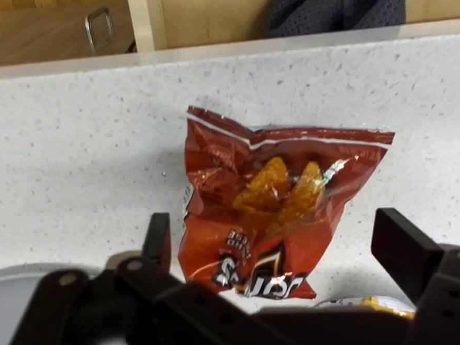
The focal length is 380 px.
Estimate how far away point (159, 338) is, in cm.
9.7
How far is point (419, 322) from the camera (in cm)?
8.0
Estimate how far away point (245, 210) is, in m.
0.22
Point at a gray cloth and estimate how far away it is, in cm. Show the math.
Location: (298, 17)
Endpoints: (266, 18), (405, 18)
Size in the image = 405 − 266 = 139 px
Actual size ≈ 10.6 cm
Distance from the camera = focal length × actual size ÷ size in the image = 380 × 10.6 ÷ 139 = 29.0 cm
